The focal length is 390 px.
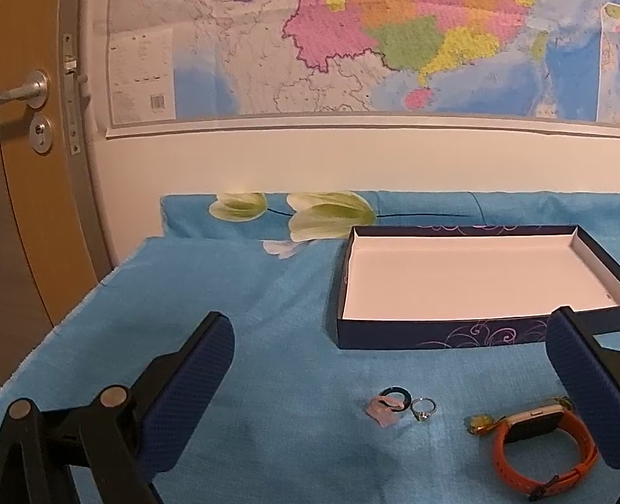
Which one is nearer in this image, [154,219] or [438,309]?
[438,309]

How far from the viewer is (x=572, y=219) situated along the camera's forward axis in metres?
0.477

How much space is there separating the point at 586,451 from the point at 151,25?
700 millimetres

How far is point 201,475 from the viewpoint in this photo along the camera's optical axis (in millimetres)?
215

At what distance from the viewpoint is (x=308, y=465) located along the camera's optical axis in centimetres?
22.2

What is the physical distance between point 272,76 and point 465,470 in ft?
1.633

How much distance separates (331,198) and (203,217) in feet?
0.645

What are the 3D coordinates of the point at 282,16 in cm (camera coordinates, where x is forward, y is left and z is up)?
(45.3, 4.9, 31.1)

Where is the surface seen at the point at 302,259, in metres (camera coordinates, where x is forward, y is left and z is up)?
(0.460, 0.009, -0.009)

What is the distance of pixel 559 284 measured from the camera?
0.360 metres

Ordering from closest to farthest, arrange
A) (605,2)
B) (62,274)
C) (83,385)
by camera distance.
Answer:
1. (83,385)
2. (605,2)
3. (62,274)

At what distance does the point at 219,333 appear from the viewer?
10.7 centimetres

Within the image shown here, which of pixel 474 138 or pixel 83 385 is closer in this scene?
pixel 83 385

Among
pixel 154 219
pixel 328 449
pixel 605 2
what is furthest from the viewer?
pixel 154 219

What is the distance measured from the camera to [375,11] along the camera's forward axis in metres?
0.429

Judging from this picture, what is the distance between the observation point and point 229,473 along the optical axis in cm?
21.8

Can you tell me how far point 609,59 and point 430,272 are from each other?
1.375 feet

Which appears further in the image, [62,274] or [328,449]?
[62,274]

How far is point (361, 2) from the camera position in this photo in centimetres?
42.7

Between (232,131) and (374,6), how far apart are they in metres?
0.265

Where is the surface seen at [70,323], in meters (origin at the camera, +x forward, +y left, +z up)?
(0.353, 0.258, -0.082)

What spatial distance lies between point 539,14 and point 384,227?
14.40 inches

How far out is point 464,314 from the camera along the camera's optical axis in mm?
342
